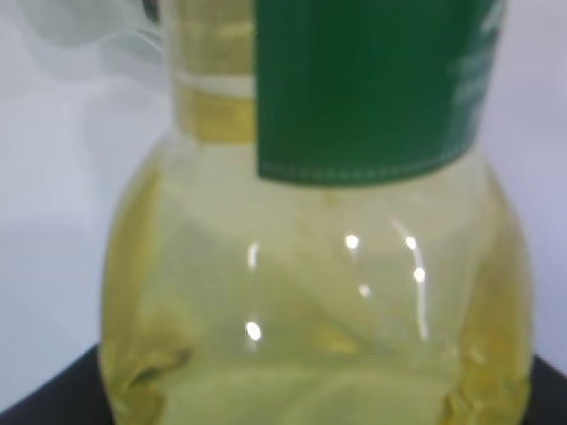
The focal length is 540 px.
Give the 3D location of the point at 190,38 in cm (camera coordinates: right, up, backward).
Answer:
(-5.4, 10.2, -31.5)

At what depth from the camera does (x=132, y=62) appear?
1.002 ft

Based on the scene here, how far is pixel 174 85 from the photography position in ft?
1.01

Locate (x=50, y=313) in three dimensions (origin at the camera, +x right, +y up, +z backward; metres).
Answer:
(-0.104, -0.045, -0.252)

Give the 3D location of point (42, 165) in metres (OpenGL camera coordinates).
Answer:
(-0.123, 0.024, -0.282)

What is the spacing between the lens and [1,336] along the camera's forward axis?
24.9 centimetres

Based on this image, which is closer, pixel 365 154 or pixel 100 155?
pixel 100 155

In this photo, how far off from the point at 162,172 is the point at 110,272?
0.06 m

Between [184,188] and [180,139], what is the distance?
1.36 inches

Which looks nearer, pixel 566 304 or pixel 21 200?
pixel 566 304

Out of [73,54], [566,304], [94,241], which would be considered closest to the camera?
[566,304]

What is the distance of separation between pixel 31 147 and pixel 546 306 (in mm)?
261

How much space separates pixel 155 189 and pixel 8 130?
8.9 cm

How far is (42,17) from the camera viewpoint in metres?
0.32

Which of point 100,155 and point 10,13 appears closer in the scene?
point 100,155

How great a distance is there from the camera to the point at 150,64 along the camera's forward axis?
0.30 m

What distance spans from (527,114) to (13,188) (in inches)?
10.41

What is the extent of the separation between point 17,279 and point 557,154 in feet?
0.87

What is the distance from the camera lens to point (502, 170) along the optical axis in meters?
0.27

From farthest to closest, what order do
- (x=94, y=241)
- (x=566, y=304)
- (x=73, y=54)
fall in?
(x=73, y=54), (x=94, y=241), (x=566, y=304)

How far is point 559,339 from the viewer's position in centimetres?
23.7

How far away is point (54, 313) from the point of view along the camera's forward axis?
252 millimetres

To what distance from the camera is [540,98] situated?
11.16 inches
